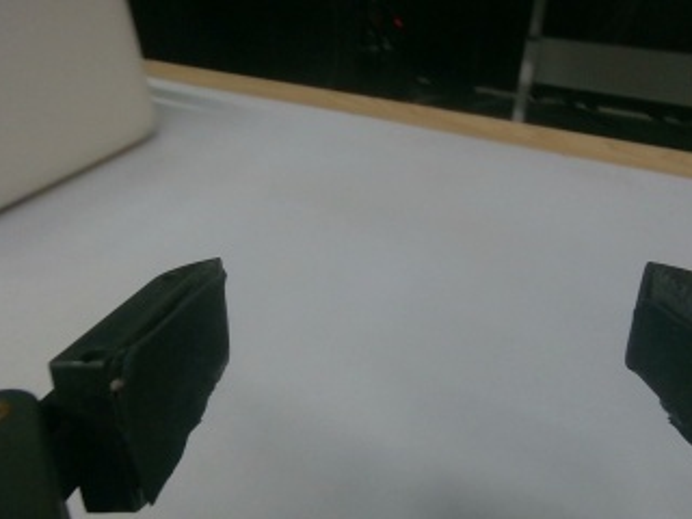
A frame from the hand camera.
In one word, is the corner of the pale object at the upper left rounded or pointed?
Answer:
Rounded
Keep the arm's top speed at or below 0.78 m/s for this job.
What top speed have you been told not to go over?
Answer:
The arm should not go over 0.78 m/s.
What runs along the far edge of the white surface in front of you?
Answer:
A light wooden strip runs along the far edge of the white surface.
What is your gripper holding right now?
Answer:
The gripper isn't holding anything; its jaws are open and empty.
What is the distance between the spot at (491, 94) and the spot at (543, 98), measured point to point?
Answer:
Approx. 0.233 m.
